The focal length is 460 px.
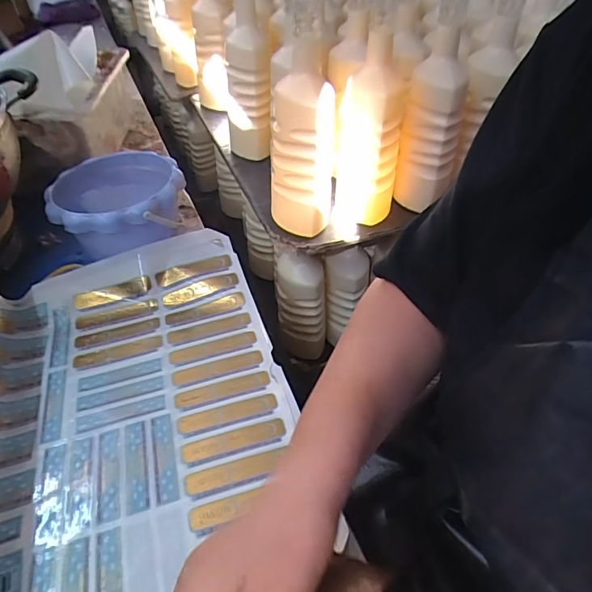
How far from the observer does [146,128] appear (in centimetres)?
93.1

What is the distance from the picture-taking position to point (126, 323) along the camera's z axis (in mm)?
525

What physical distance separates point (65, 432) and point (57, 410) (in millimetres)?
29

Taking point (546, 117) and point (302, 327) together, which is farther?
point (302, 327)

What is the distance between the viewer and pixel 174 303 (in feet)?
1.77

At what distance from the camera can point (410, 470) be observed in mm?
389

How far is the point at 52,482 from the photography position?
390mm

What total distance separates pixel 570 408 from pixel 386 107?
1.302ft

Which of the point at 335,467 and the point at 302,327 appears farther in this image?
the point at 302,327

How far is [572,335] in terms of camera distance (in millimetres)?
214

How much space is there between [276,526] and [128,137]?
866 millimetres

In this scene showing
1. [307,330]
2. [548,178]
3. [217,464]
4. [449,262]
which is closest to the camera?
[548,178]

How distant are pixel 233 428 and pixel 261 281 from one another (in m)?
0.58

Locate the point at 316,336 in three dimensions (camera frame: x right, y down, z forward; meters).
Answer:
(0.034, 0.068, 0.755)

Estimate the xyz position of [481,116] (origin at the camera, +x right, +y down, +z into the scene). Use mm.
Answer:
(242, -235, 595)

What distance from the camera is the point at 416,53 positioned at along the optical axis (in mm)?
640

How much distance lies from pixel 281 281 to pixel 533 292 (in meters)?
0.50

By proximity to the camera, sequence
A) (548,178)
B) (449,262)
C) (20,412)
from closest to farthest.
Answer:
(548,178) < (449,262) < (20,412)

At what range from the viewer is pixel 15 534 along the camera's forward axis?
0.36 meters

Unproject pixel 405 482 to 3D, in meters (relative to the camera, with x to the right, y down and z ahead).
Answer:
(0.094, 0.160, 0.392)

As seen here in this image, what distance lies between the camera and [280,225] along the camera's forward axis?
0.60m

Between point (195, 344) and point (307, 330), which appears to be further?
point (307, 330)

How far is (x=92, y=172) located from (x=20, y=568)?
1.471ft
